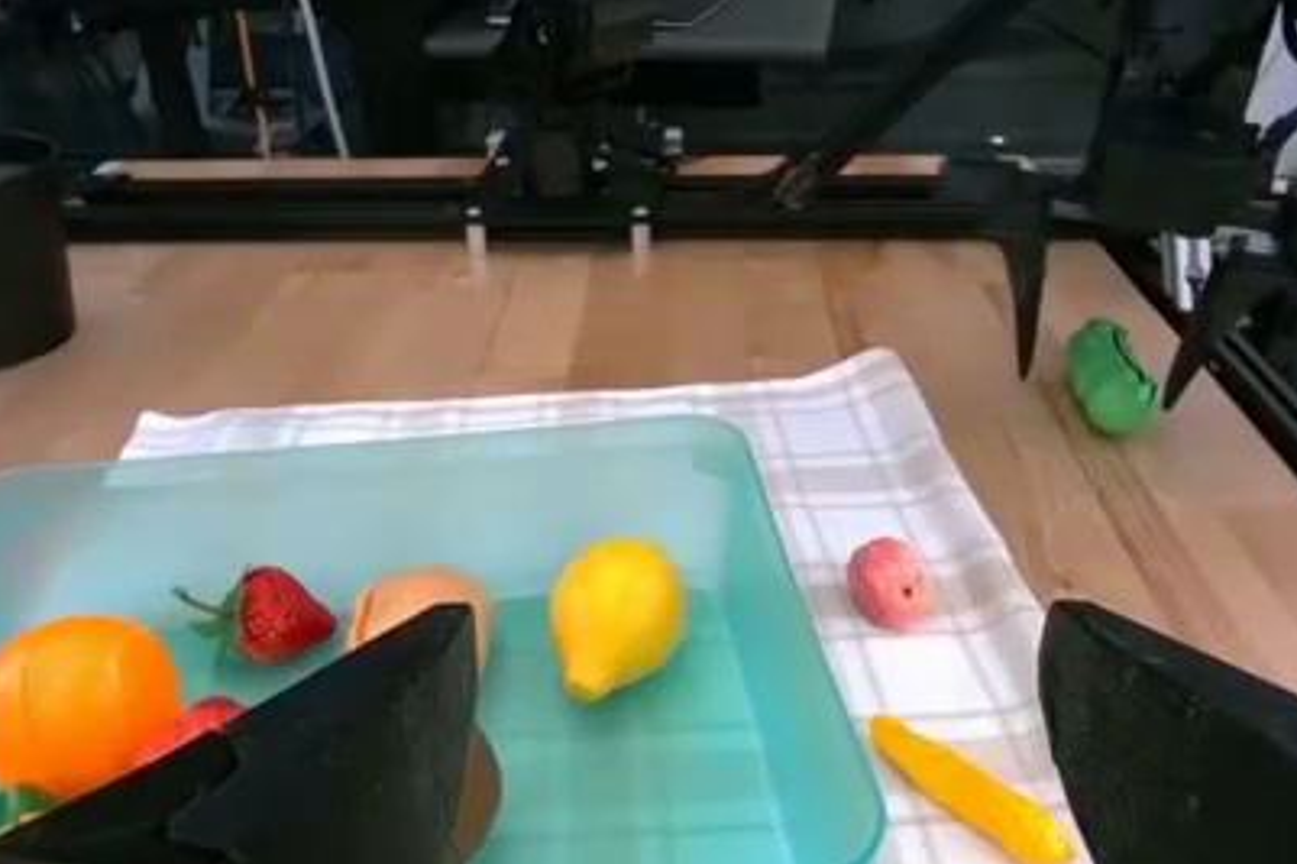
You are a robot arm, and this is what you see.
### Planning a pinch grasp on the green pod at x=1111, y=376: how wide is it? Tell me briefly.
I'd say 1.3 inches.

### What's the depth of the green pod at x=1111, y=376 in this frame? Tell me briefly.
18.8 inches or so.

